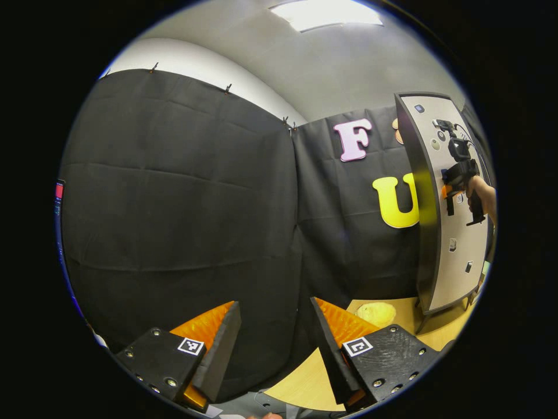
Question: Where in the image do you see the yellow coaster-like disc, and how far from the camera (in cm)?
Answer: (375, 313), 53.6 cm

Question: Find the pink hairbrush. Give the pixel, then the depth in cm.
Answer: There isn't a pink hairbrush in this view.

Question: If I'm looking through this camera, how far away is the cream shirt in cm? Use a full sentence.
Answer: I don't see any cream shirt in this image.

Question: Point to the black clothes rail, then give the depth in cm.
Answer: I can't see the black clothes rail here.

